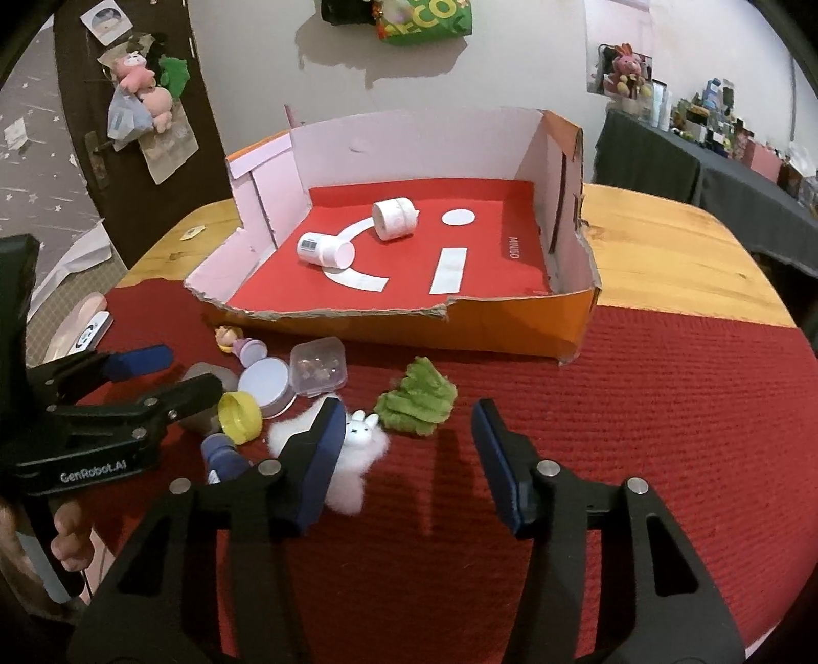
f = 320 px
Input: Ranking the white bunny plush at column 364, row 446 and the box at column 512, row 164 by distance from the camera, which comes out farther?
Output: The box, by depth.
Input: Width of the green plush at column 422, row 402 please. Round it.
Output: I'd put it at 0.04 meters.
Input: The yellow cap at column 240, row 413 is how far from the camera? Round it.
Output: I'd estimate 0.15 meters.
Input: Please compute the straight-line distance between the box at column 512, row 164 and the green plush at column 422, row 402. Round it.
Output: About 0.26 meters apart.
